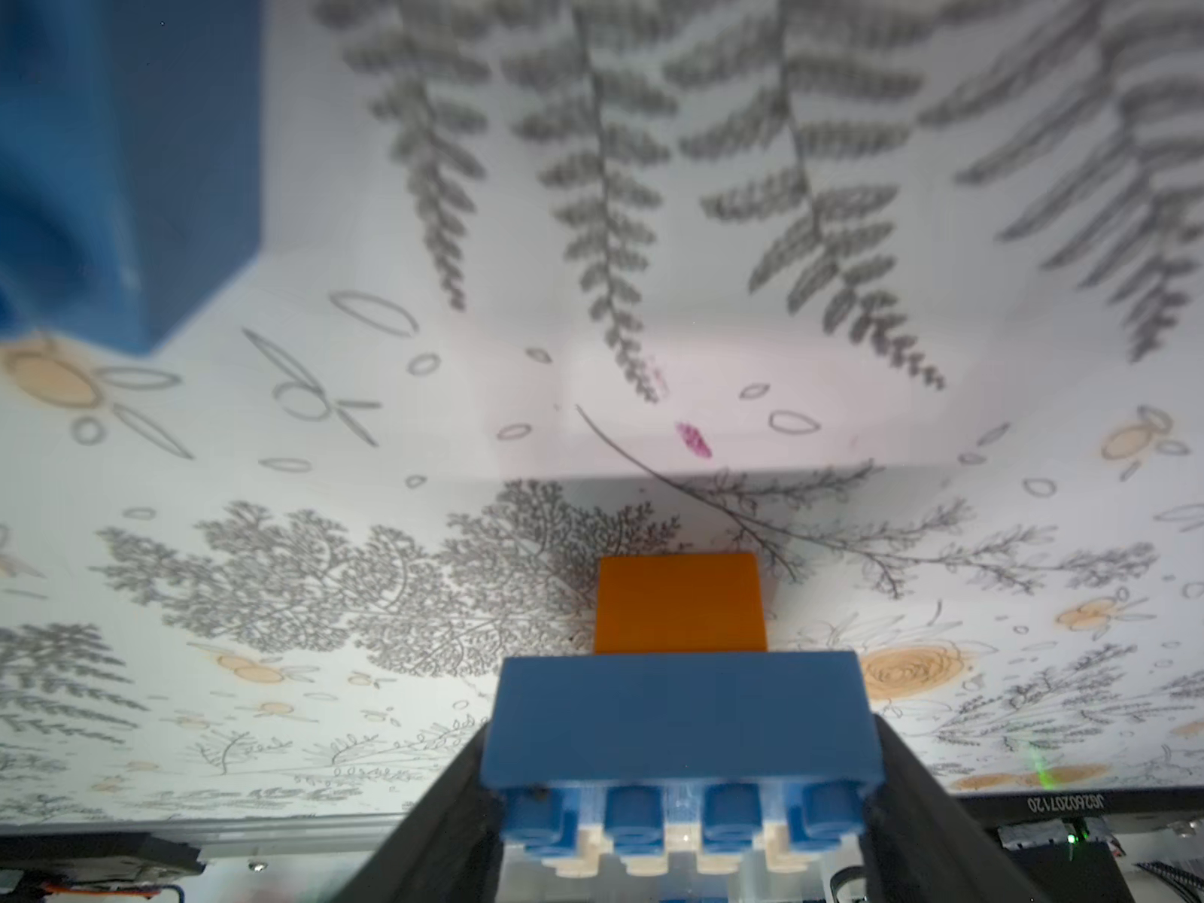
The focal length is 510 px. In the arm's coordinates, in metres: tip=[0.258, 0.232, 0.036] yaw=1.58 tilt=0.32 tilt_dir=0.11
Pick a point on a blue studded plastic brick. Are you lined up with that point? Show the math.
Blue studded plastic brick: at (679, 719)
Going straight down, the gripper lands at: (678, 743)
Offset right in the image ≈ 0.000 m
Offset up in the image ≈ 0.019 m
Image right, in the arm's axes = (cos(yaw), sin(yaw)) = (cos(1.58), sin(1.58)) = (-0.009, 1.000)
Image up, in the arm's axes = (-sin(yaw), cos(yaw)) = (-1.000, -0.009)
Move = offset right × image right + offset up × image up = 0.000 × (-0.009, 1.000) + 0.019 × (-1.000, -0.009) = (-0.019, 0.000) m
New position = tip + move = (0.258, 0.232) + (-0.019, 0.000) = (0.239, 0.232) m
Distance to move = √((-0.019)² + 0.000²) = 0.019 m
Lined up (within 0.02 m)? 0.019 < 0.02, so yes
